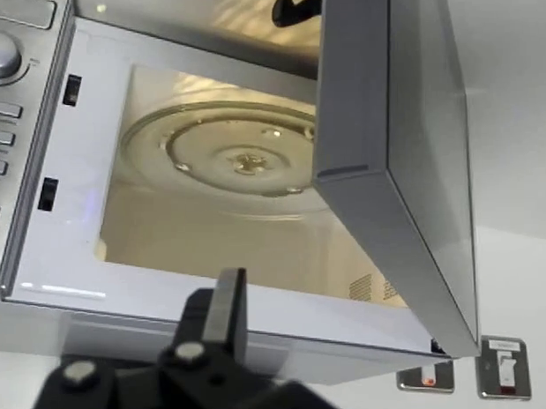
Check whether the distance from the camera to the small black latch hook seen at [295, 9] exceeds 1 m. no
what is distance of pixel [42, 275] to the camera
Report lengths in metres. Somewhere near 0.422 m.
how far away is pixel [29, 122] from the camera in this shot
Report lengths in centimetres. 43.2 cm, roughly.
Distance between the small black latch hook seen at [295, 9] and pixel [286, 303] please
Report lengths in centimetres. Somewhere around 23.0 cm.
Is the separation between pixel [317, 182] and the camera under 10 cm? no
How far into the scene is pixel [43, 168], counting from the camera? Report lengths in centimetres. 44.9 cm, roughly.
